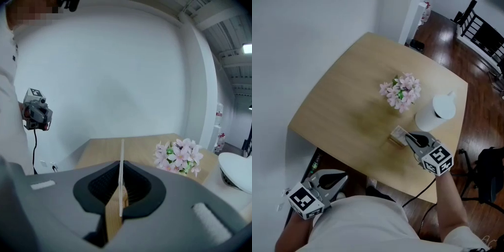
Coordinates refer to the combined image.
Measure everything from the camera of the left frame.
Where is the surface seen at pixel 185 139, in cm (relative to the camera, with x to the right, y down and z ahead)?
(24.9, 5.9, 26.6)

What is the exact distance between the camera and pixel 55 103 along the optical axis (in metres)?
0.529

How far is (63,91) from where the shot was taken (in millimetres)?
521

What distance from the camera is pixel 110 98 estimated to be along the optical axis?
2.064ft

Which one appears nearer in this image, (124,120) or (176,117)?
(124,120)

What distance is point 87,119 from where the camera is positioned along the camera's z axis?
0.631 metres

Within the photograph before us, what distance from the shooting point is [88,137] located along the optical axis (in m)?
0.680

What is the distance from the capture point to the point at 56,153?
64.8cm

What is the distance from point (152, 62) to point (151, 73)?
0.131 m

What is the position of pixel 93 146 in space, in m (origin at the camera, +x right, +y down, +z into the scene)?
(-0.267, 0.167, 0.576)

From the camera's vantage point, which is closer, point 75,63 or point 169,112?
point 75,63

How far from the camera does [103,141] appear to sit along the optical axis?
666 mm

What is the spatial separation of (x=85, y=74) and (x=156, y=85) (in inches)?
27.16

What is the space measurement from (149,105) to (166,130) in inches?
14.94

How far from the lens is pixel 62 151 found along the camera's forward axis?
2.168 ft

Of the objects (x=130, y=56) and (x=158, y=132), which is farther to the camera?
(x=158, y=132)

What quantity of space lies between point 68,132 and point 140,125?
736 millimetres

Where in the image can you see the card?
(121, 162)
